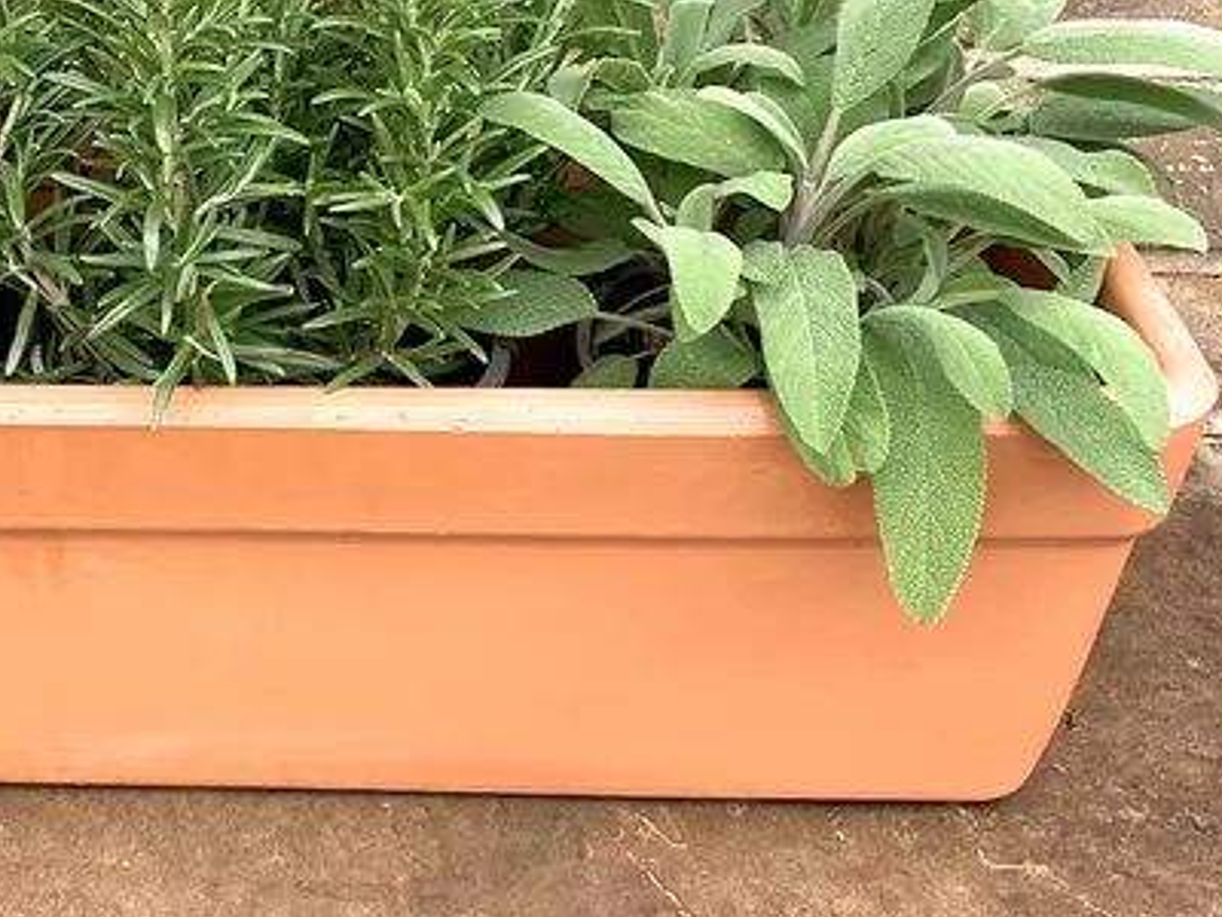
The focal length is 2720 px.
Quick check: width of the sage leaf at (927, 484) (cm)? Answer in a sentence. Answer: The estimated width of the sage leaf at (927, 484) is 2.8 cm.
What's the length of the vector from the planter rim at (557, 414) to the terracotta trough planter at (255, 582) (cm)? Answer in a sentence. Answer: The straight-line distance between the planter rim at (557, 414) and the terracotta trough planter at (255, 582) is 10.0 cm.
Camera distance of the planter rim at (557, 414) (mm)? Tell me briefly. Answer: The planter rim at (557, 414) sits 722 mm from the camera.
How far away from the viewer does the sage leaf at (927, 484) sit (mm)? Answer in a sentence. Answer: The distance between the lens and the sage leaf at (927, 484) is 699 mm.
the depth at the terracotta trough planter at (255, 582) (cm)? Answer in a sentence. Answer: In this image, the depth of the terracotta trough planter at (255, 582) is roughly 75.2 cm.
